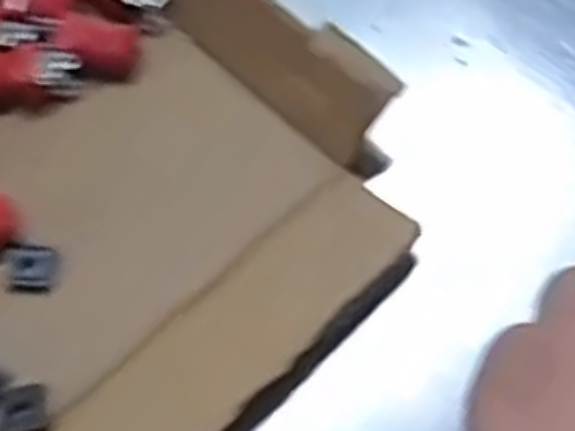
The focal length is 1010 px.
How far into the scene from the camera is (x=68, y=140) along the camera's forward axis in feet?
1.02

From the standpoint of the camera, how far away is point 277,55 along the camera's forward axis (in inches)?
12.05

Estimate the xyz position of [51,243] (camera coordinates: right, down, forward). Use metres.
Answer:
(-0.067, 0.008, 0.295)

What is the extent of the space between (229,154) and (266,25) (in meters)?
0.04

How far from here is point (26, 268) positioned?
11.47 inches

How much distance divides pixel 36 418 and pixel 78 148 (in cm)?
8.3

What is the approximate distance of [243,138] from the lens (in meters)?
0.31

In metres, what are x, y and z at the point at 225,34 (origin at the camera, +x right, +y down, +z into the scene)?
(-0.019, -0.056, 0.316)

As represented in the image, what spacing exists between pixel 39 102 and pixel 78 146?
0.069ft

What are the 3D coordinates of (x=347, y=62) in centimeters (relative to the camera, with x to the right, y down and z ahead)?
(1.8, -4.6, 29.9)

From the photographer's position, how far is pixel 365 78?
0.30 m

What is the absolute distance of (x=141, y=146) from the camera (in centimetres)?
30.9

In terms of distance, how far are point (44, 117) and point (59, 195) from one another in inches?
1.12

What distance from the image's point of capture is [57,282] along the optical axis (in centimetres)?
29.0

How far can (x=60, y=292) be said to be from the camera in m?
0.29

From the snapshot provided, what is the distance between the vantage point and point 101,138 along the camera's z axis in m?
0.31
